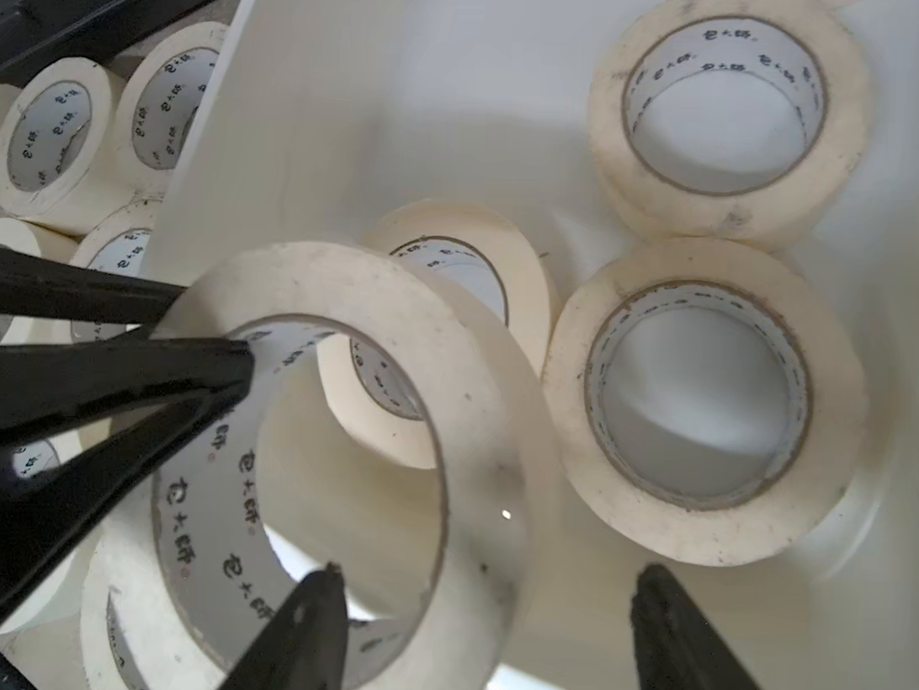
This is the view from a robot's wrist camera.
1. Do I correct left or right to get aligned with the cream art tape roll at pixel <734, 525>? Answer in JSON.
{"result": "right"}
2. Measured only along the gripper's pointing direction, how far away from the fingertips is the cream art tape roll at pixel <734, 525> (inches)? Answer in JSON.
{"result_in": 3.2}
